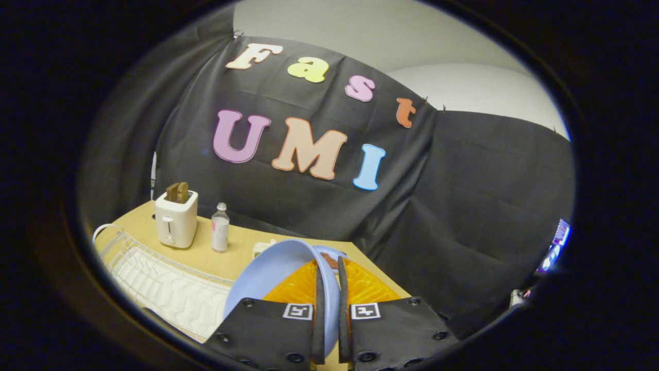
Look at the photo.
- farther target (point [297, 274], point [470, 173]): point [470, 173]
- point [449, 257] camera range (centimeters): 80.0
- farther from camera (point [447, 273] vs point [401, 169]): point [401, 169]
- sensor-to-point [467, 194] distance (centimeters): 86.5
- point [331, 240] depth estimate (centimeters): 96.7
